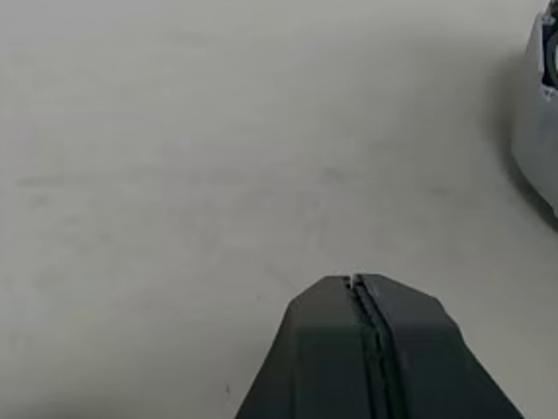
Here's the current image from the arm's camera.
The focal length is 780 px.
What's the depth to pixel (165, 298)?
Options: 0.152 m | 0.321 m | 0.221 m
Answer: 0.152 m
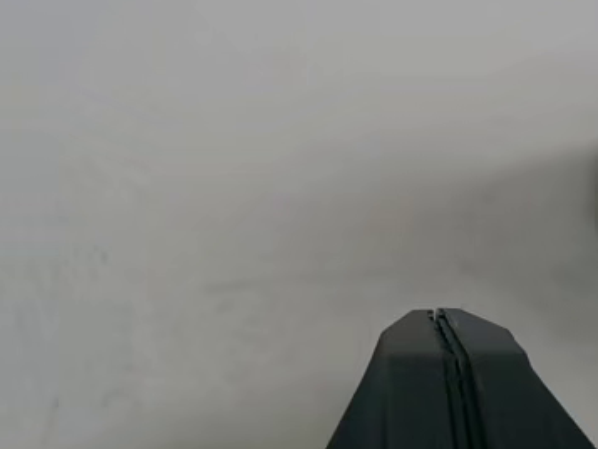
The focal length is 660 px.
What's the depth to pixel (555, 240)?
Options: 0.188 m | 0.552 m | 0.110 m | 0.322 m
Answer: 0.188 m
